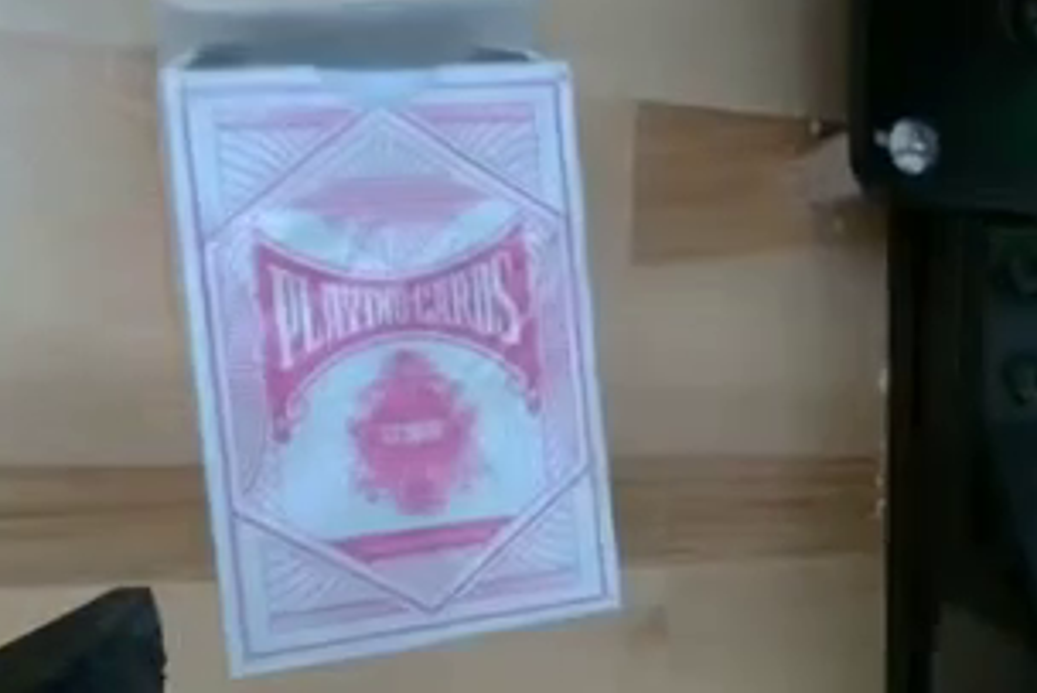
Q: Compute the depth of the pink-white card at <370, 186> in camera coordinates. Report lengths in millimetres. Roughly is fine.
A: roughly 185 millimetres
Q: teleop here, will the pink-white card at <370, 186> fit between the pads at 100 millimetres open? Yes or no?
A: yes
